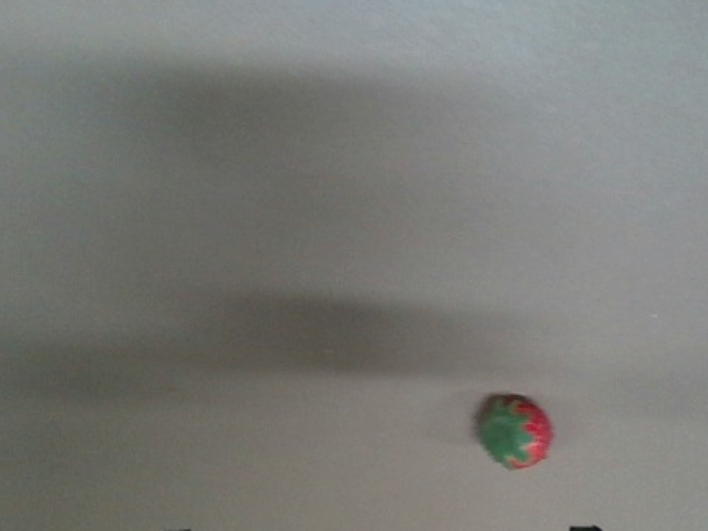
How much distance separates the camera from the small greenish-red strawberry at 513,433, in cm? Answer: Depth: 27.2 cm.
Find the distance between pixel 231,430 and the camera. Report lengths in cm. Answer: I'd say 30.2 cm.
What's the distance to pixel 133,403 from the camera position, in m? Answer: Depth: 0.300 m.
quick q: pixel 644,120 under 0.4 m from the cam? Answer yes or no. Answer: Yes
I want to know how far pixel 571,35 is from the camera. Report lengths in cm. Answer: About 23.7 cm from the camera.
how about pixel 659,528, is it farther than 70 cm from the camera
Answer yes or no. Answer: No
